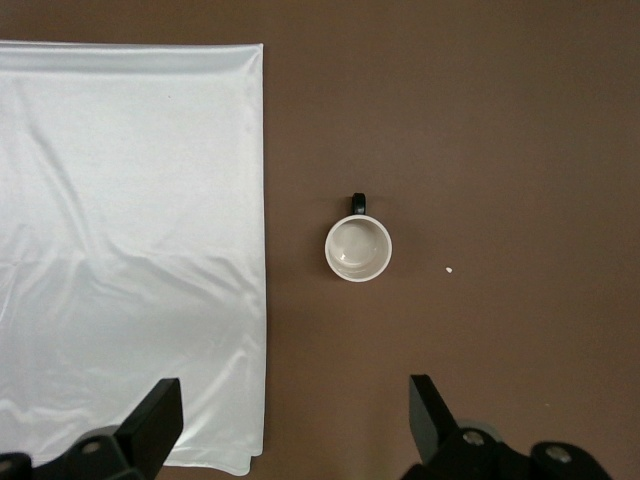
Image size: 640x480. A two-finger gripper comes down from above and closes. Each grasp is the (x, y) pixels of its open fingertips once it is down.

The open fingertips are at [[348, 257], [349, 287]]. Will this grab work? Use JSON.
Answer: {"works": true}

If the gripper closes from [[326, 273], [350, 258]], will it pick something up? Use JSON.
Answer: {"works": true}

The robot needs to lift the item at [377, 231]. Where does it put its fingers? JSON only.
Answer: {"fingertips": [[359, 246], [398, 226]]}

